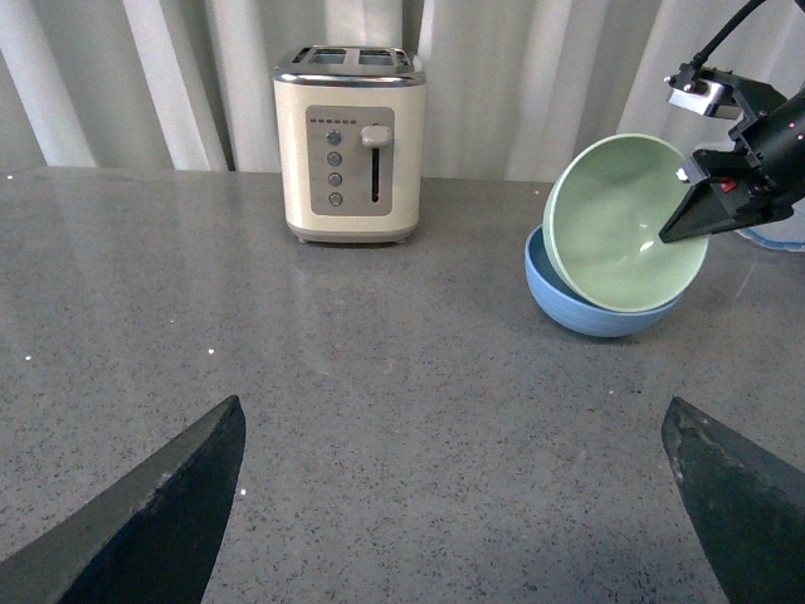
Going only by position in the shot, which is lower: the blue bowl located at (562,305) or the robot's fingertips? the robot's fingertips
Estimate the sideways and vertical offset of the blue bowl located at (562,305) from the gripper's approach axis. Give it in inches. right: 4.9 in; down: 5.3 in
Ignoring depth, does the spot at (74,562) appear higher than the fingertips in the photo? no
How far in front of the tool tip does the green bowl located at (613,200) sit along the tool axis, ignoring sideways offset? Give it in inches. 13.9 in
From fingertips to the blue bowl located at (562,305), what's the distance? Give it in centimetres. 33.8 cm
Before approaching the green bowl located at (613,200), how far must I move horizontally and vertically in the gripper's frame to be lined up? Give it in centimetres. right: 17.9 cm; down: 6.9 cm
